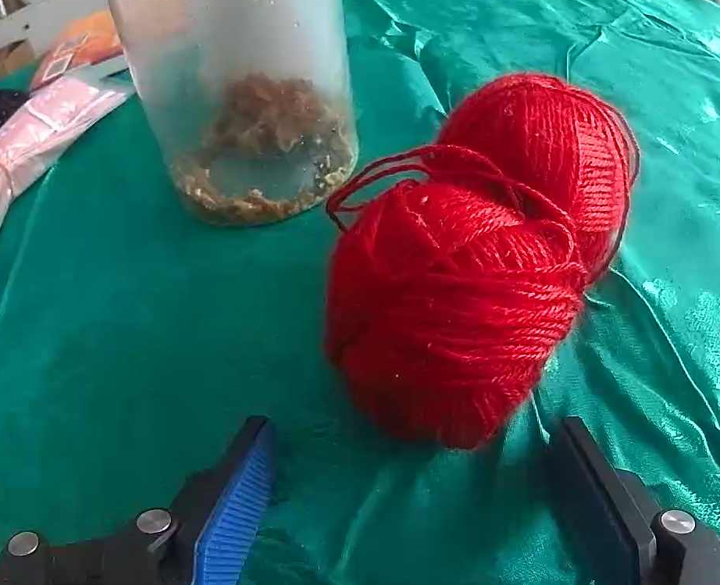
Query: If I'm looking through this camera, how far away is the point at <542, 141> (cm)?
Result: From where the picture was taken, the point at <542, 141> is about 10.9 centimeters away.
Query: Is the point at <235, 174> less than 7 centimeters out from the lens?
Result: no
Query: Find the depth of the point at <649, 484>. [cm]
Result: The estimated depth of the point at <649, 484> from the camera is 10.2 centimeters.
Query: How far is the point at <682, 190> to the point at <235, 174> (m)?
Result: The estimated distance from the point at <235, 174> to the point at <682, 190> is 0.185 meters.
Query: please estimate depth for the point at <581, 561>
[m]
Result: In this image, the depth of the point at <581, 561> is roughly 0.093 meters.
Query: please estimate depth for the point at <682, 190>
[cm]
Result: In this image, the depth of the point at <682, 190> is roughly 17.3 centimeters.
